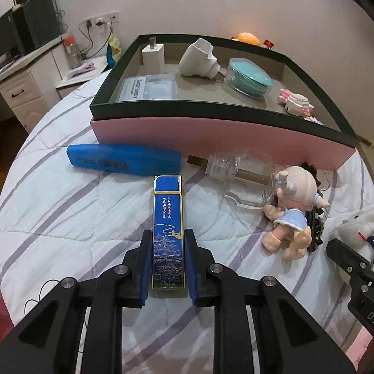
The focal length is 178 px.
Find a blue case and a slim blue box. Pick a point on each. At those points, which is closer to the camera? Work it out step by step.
Blue case: pixel (124, 160), depth ≈ 13.8 cm
Slim blue box: pixel (167, 227), depth ≈ 11.3 cm
Comparison: 11.3 < 13.8
Closer: slim blue box
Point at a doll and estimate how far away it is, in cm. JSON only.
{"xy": [294, 207], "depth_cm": 11.2}
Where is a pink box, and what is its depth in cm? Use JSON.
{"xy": [216, 138], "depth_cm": 13.2}
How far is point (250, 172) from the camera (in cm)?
13.5
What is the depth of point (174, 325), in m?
0.09
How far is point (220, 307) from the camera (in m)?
0.06
